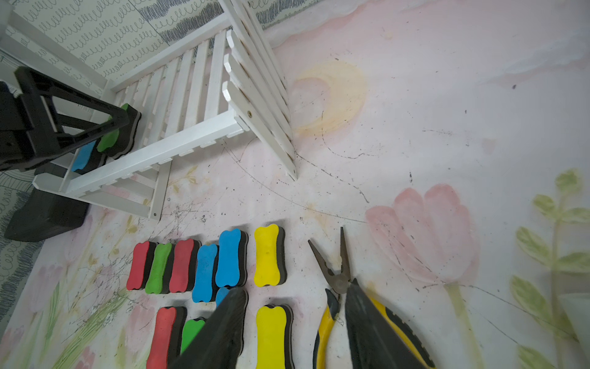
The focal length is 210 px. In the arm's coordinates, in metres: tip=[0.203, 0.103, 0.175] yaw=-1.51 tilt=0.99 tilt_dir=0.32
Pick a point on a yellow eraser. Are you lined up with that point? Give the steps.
Yellow eraser: pixel (271, 335)
Where the gripper would land if lowered straight down: (347, 297)
Error right in the picture ≈ -0.084 m
Error up in the picture ≈ -0.036 m
Picture right, in the arm's axes = (cos(yaw), sin(yaw)) = (cos(-1.51), sin(-1.51)) = (0.061, -0.998)
Picture up, in the arm's axes = (-sin(yaw), cos(yaw)) = (0.998, 0.061)
Move = error right × picture right + error up × picture up = -0.084 × (0.061, -0.998) + (-0.036) × (0.998, 0.061) = (-0.041, 0.082) m
Goal = tip + move = (0.203, 0.103) + (-0.041, 0.082) = (0.162, 0.185) m
Distance to move = √((-0.041)² + 0.082²) = 0.092 m
Lined up (within 0.02 m)? 0.092 ≥ 0.02, so no
